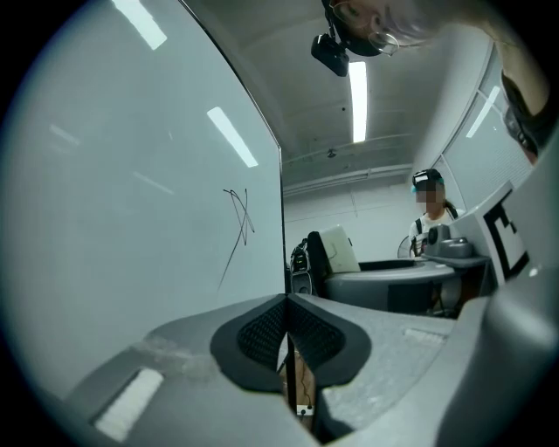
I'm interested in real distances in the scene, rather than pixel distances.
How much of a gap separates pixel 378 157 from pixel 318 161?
160.6 centimetres

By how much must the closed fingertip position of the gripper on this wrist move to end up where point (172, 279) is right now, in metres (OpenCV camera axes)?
(-0.185, 0.037, 0.059)

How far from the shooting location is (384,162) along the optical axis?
2690mm

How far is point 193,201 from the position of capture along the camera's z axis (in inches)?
9.28

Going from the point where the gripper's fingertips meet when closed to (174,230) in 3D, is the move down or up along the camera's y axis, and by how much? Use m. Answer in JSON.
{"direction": "up", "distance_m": 0.044}

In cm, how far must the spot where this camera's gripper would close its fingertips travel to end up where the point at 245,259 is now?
28.4

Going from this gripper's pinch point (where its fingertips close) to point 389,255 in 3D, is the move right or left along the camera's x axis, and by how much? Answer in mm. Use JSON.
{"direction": "right", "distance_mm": 2468}

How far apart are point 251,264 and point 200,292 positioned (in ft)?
0.607

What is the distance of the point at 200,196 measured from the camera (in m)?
0.253

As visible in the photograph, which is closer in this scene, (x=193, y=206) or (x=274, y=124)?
(x=193, y=206)

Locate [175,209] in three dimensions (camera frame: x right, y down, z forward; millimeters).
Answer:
(-188, -26, 198)

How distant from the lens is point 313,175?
337.1 cm

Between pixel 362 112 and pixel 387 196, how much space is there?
6.909 ft

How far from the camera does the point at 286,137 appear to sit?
9.886 feet

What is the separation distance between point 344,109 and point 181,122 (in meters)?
3.545

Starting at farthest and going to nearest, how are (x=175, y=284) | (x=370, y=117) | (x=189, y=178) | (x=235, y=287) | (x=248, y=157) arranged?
(x=370, y=117) > (x=248, y=157) > (x=235, y=287) > (x=189, y=178) > (x=175, y=284)

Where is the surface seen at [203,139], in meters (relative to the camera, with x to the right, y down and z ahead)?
(-0.195, -0.214, 0.267)

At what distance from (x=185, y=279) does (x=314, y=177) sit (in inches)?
142.02

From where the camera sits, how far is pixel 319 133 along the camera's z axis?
2899 mm

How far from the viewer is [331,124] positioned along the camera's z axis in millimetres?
2649

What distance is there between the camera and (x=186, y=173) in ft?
0.733

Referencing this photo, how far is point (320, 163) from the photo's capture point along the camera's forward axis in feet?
10.758

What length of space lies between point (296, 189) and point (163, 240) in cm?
345.2

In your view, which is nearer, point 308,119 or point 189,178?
point 189,178

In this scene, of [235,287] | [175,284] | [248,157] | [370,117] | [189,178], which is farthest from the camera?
[370,117]

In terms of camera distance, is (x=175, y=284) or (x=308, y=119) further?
(x=308, y=119)

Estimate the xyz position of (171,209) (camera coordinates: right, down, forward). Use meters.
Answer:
(-0.191, -0.026, 0.190)
